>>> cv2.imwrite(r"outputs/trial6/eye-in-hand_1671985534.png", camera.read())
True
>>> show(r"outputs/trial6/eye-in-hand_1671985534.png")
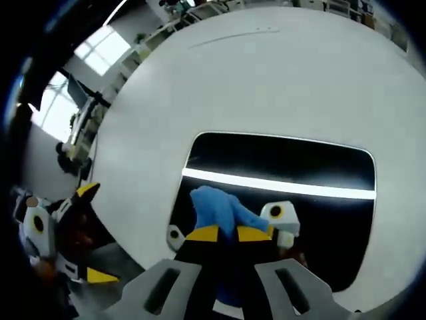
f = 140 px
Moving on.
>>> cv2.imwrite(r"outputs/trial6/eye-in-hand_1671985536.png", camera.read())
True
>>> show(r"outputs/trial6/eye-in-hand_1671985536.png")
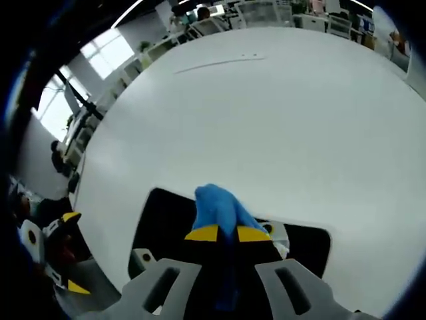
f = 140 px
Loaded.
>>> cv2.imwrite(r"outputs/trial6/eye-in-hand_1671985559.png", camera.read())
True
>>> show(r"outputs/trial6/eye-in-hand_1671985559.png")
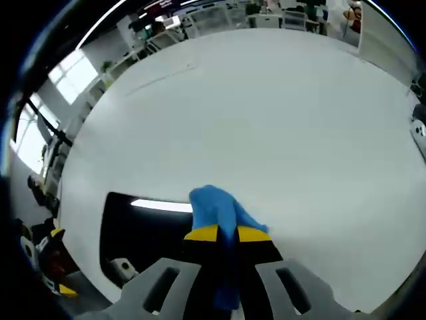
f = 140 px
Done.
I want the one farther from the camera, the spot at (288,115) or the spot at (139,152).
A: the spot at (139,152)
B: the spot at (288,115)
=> A: the spot at (139,152)
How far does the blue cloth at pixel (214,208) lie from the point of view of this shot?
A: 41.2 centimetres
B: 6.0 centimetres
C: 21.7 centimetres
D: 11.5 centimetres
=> D: 11.5 centimetres
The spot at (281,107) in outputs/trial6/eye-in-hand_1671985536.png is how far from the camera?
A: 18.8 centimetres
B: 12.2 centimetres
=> A: 18.8 centimetres
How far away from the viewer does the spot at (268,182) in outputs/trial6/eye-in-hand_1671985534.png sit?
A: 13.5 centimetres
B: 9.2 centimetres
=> A: 13.5 centimetres
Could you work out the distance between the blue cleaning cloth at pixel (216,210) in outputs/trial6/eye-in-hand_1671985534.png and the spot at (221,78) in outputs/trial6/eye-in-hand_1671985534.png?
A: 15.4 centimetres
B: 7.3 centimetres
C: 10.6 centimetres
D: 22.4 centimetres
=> D: 22.4 centimetres
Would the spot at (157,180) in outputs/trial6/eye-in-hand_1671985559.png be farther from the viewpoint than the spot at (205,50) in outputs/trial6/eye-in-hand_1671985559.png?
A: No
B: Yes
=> A: No
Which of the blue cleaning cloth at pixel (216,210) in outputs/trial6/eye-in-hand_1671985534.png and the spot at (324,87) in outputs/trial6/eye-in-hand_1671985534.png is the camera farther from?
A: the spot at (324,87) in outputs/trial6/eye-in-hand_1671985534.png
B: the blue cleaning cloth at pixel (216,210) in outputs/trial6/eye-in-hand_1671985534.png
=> A: the spot at (324,87) in outputs/trial6/eye-in-hand_1671985534.png
